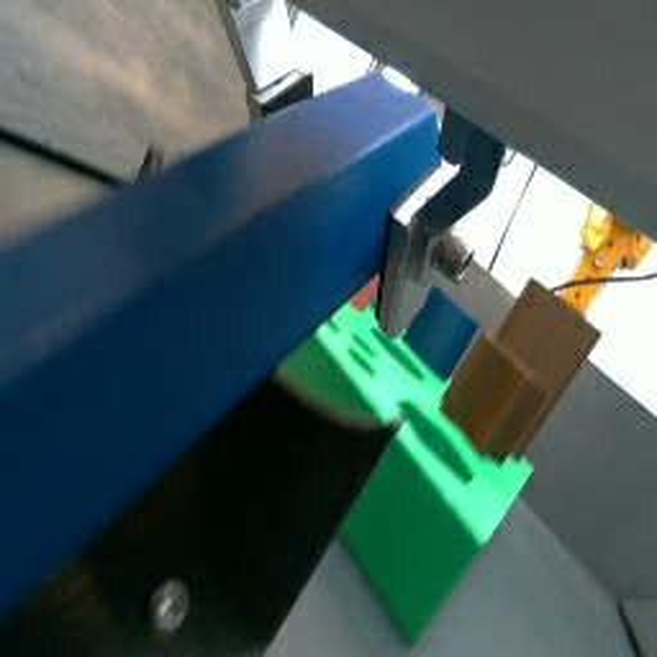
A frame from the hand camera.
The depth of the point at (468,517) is 17.1 cm.
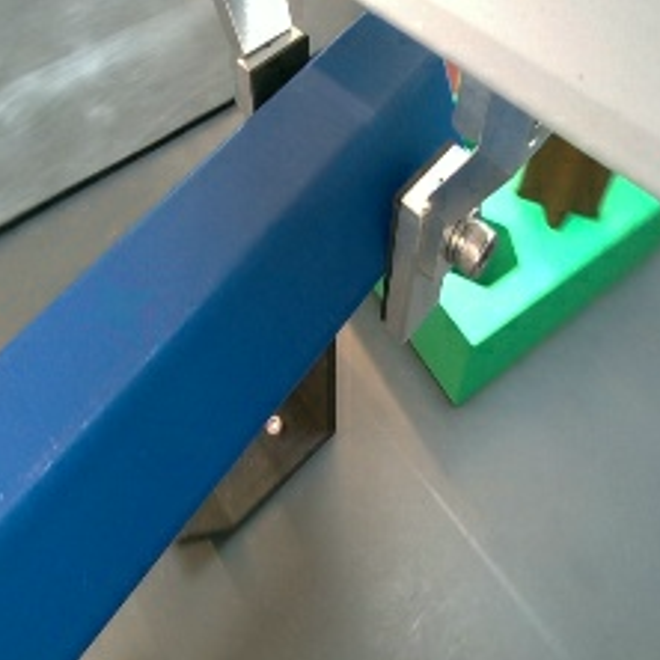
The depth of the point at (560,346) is 32.5 cm.
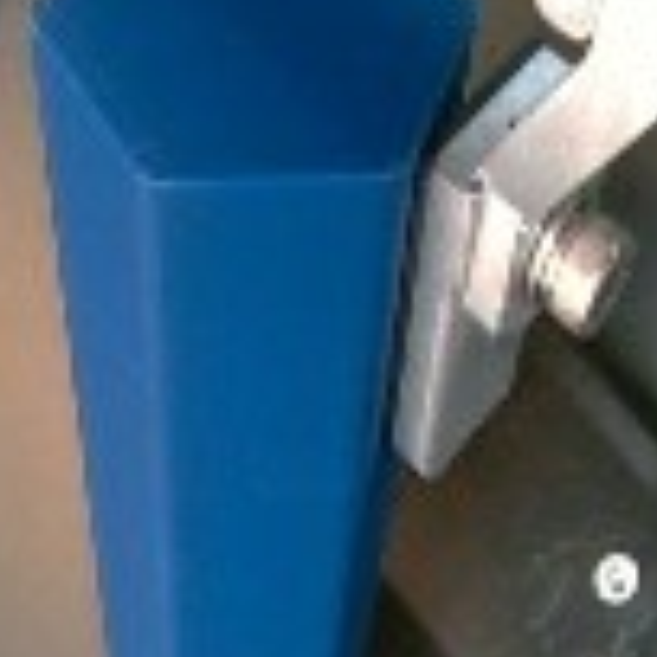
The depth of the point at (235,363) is 11.4 cm.
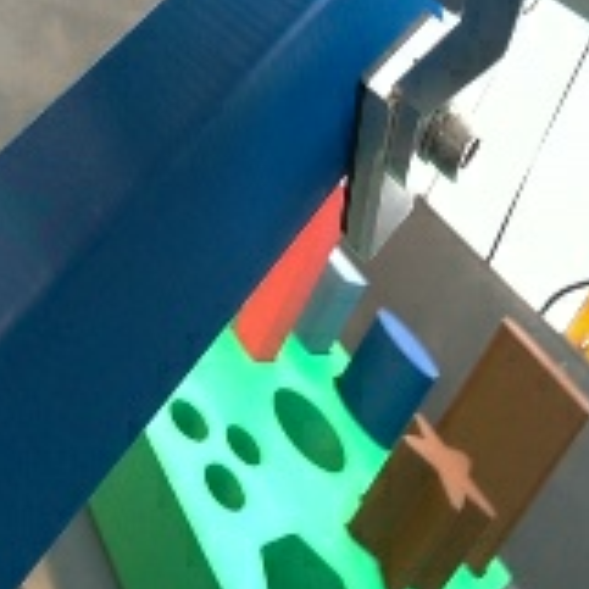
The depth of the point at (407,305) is 55.5 cm.
